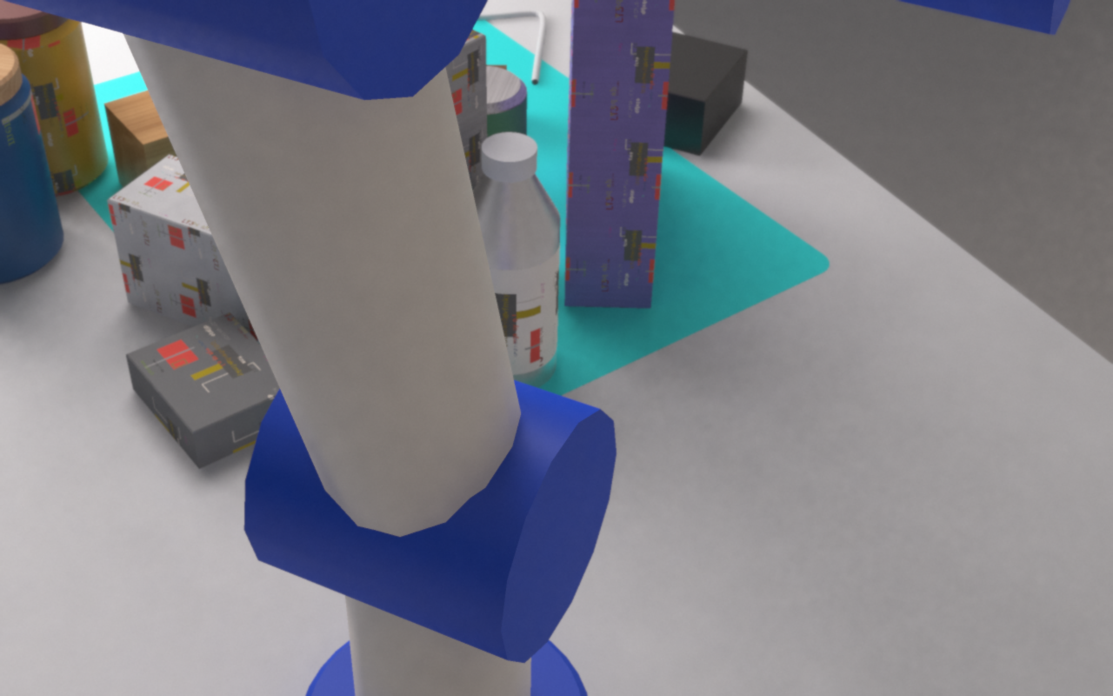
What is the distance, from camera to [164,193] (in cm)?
89.8

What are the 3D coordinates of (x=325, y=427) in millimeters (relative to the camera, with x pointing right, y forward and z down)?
(-74, 478, 25)

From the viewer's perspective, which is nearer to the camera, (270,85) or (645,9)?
(270,85)

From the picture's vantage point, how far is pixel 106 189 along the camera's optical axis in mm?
1041

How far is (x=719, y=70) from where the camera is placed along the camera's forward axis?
3.593 ft

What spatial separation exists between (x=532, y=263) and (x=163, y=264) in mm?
235

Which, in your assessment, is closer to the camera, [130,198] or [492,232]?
[492,232]

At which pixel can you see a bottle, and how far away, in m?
(521, 253), 0.820 m

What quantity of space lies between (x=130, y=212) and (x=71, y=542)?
0.209 metres

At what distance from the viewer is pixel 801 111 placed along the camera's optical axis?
2705 mm

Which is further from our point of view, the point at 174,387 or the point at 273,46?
the point at 174,387

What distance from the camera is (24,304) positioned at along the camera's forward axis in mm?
939

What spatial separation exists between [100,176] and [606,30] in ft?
1.372

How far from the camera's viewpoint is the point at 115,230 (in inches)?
35.68

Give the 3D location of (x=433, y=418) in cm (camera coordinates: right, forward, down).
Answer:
(-3.9, 47.4, 2.2)

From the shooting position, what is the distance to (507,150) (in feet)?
2.646

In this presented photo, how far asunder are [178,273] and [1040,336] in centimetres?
53.1

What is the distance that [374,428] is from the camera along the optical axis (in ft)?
1.545
